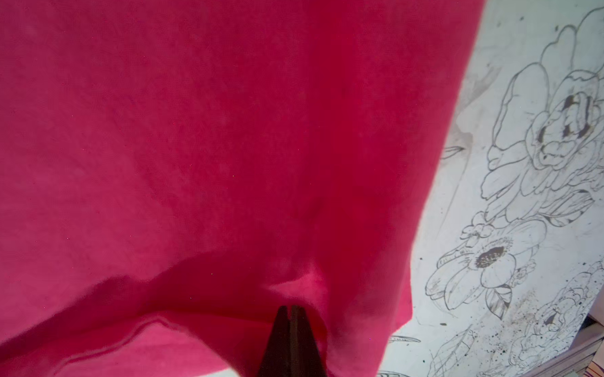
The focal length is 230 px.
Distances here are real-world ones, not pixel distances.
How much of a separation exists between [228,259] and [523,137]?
0.533 feet

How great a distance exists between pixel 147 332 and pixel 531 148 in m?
0.21

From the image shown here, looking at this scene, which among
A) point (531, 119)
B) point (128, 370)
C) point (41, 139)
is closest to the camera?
point (41, 139)

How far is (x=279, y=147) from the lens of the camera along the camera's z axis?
0.278 feet

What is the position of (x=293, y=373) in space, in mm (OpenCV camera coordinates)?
(-3, 48, 64)

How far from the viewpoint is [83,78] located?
0.06 m

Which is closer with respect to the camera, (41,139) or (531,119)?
(41,139)

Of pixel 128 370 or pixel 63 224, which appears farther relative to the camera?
pixel 128 370

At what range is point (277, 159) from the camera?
3.38 inches

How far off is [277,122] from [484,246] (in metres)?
0.16

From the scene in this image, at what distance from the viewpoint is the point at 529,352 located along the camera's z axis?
0.809 ft

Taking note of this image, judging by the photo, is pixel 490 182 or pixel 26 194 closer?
pixel 26 194

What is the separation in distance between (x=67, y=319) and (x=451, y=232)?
0.18 m

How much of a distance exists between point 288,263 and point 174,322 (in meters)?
0.05

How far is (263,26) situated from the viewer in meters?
0.07

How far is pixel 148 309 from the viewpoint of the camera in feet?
0.29

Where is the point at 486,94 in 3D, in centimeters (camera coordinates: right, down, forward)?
(8.5, -4.1, 11.0)

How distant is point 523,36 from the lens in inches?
4.12

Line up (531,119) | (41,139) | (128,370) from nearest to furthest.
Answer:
(41,139) < (128,370) < (531,119)

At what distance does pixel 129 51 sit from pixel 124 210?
0.151 feet

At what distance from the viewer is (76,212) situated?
0.229 ft

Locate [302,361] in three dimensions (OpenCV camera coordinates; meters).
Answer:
(0.000, 0.047, 0.066)

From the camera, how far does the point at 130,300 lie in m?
0.09
